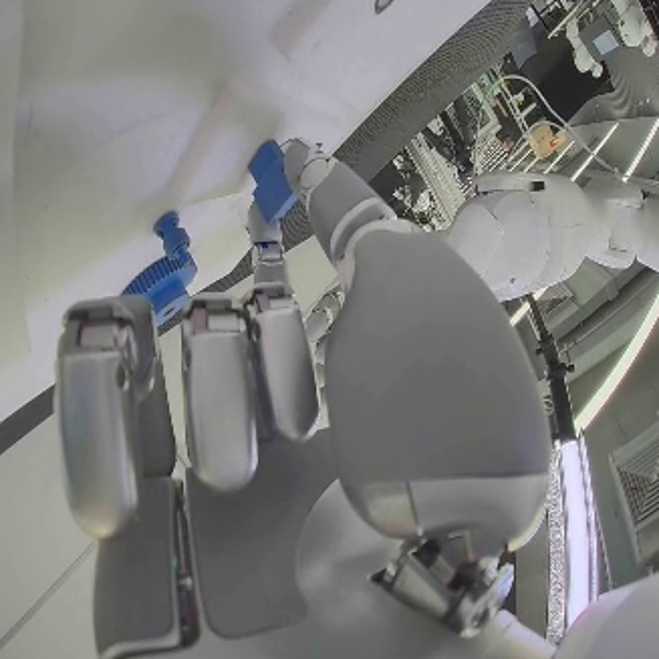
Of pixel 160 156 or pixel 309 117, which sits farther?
pixel 309 117

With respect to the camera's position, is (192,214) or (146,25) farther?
(192,214)

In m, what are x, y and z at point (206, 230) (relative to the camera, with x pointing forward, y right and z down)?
(0.171, -0.085, -0.052)

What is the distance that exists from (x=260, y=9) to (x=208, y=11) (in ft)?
0.058

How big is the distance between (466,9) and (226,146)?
6.87 inches

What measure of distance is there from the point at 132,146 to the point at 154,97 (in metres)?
0.016

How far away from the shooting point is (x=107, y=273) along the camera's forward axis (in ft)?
0.362

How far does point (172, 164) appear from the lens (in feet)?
0.286

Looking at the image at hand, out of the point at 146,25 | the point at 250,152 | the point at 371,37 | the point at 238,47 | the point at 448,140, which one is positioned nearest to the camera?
the point at 146,25

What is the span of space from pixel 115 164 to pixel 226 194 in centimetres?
8.8

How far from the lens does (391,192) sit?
5.461ft

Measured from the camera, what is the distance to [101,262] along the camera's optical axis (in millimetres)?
100

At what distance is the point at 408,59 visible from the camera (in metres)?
0.142

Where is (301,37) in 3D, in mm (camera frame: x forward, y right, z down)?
(74, -10, -84)

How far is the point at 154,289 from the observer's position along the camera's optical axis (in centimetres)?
14.9

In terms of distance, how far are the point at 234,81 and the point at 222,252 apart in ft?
0.614

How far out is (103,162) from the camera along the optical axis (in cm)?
5.8

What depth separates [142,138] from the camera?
0.210 ft

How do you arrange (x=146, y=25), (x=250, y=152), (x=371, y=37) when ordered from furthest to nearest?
(x=250, y=152) > (x=371, y=37) > (x=146, y=25)

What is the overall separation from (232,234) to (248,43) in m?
0.171

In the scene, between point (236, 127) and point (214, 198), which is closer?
point (236, 127)

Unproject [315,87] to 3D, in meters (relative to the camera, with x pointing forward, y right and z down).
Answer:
(0.110, -0.007, -0.093)

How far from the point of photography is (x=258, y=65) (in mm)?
75
